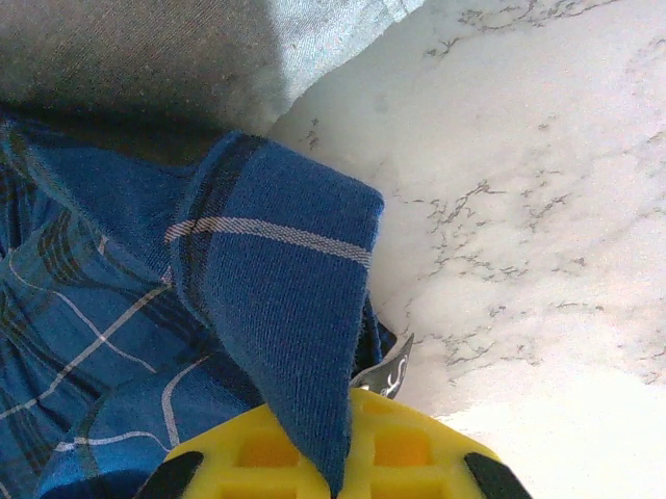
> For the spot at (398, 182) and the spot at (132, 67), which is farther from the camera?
spot at (398, 182)
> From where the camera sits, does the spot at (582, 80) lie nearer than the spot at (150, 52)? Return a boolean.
False
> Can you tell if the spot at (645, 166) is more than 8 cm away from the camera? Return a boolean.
True
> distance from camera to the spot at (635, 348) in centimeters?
18.7
